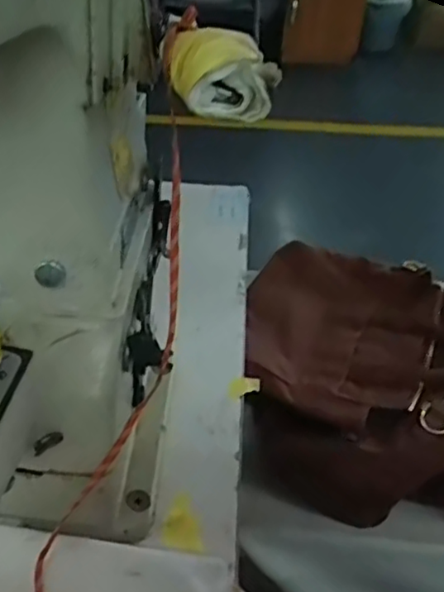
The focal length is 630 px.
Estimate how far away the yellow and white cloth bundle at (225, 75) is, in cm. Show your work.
Edges: (169, 75), (282, 75)
Actual size ≈ 4.4 cm
Size in the image = 282 - 169 = 113 px
Distance from the camera = focal length * actual size / size in the image = 630 * 4.4 / 113 = 24.5 cm
